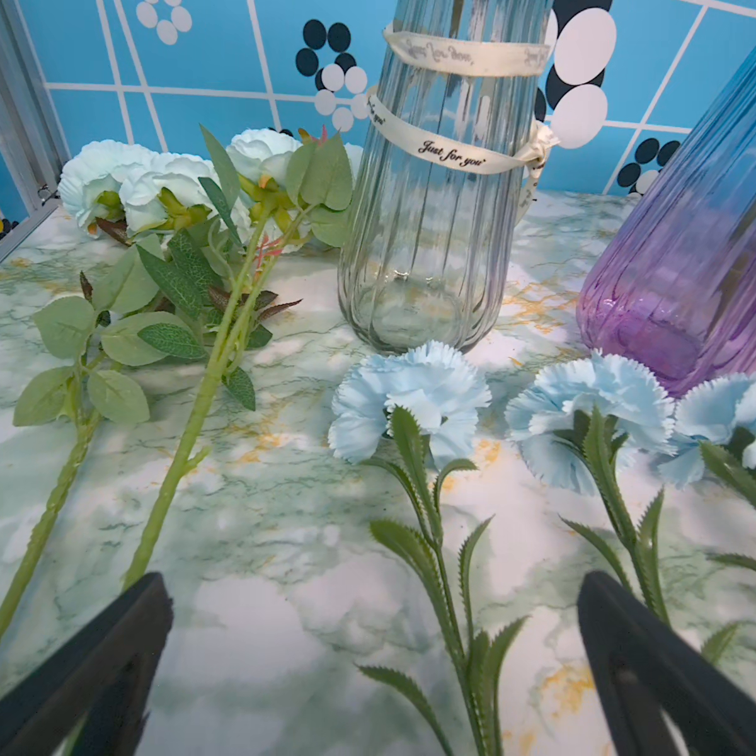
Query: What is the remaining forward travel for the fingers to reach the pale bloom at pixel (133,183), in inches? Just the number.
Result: 8.8
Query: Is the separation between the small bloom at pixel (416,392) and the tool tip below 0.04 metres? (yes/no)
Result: No
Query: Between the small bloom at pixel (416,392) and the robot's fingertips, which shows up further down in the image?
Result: The robot's fingertips
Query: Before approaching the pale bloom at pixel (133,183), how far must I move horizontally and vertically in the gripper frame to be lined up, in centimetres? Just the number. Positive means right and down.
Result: [-14.8, -5.8]
